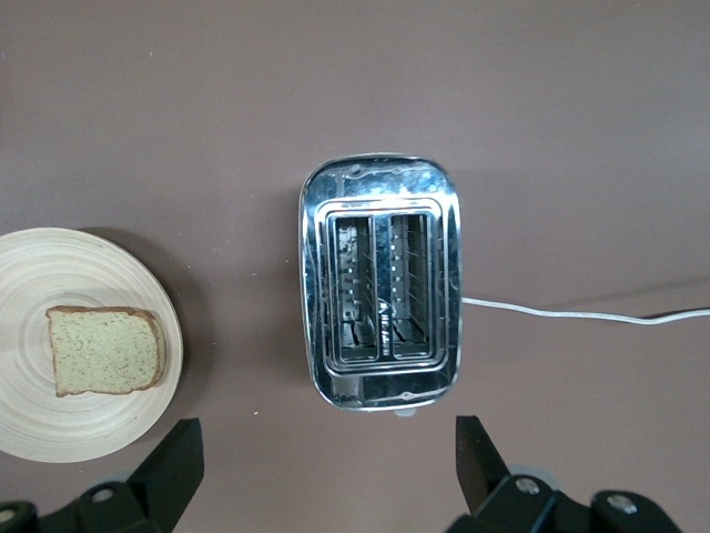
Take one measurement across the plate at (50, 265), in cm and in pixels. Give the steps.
Actual size ~ 29.9 cm
Edge pixels: (91, 234), (91, 458)
Size in pixels = 458 - 234 = 224 px
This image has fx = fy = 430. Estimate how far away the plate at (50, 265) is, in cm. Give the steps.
Distance from the camera = focal length * actual size / size in pixels = 430 * 29.9 / 224 = 57.4 cm
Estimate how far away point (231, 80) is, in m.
0.550
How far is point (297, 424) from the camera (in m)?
0.608
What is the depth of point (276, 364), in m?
0.597
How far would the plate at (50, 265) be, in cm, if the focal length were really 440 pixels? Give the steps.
Distance from the camera = focal length * actual size / size in pixels = 440 * 29.9 / 224 = 58.7 cm
